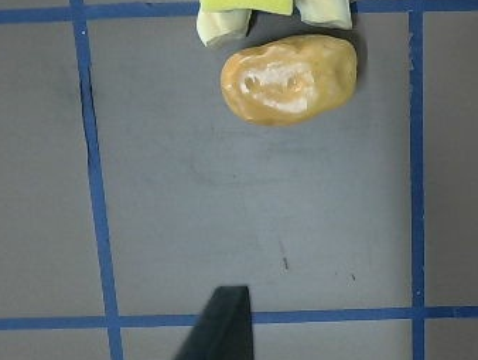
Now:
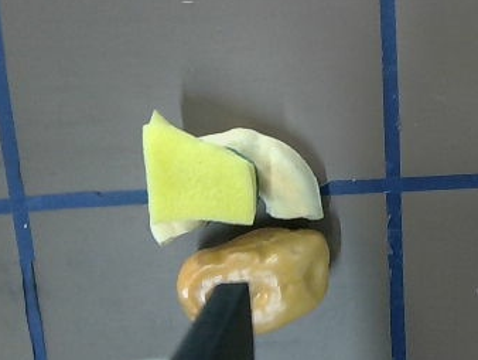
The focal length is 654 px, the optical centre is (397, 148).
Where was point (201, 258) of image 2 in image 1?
[243, 53]
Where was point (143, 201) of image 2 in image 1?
[189, 11]
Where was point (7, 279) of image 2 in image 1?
[66, 82]
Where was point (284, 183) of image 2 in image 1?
out of view
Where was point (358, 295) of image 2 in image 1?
[381, 107]
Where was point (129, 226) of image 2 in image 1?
[176, 34]
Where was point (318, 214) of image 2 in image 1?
[348, 23]
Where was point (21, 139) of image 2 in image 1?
out of view
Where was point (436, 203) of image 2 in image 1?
[454, 23]
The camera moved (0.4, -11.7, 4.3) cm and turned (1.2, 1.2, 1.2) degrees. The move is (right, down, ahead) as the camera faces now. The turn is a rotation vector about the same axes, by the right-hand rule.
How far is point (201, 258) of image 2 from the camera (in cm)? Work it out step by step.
Match in image 1: (243, 53)
Lens distortion: small
With the camera's turn undone = (243, 53) rotated by (-1.2, -1.2, -1.2) degrees = (227, 70)
Disparity in y = 70 - 258 = -188 px
Pixels from centre = 70 - 148 = -78 px
Depth = (focal length × move down - pixels from centre × move ahead) / disparity = (654 × (-11.7) - (-78) × 4.3) / (-188) = (-7651.8 - (-335.4)) / (-188) = -7316.4 / (-188) = 38.9 cm
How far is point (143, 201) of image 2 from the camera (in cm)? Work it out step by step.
Match in image 1: (189, 11)
Lens distortion: small
With the camera's turn undone = (189, 11) rotated by (-1.2, -1.2, -1.2) degrees = (172, 29)
Disparity in y = 29 - 201 = -172 px
Pixels from centre = 29 - 148 = -119 px
Depth = (focal length × move down - pixels from centre × move ahead) / disparity = (654 × (-11.7) - (-119) × 4.3) / (-172) = (-7651.8 - (-511.7)) / (-172) = -7140.1 / (-172) = 41.5 cm
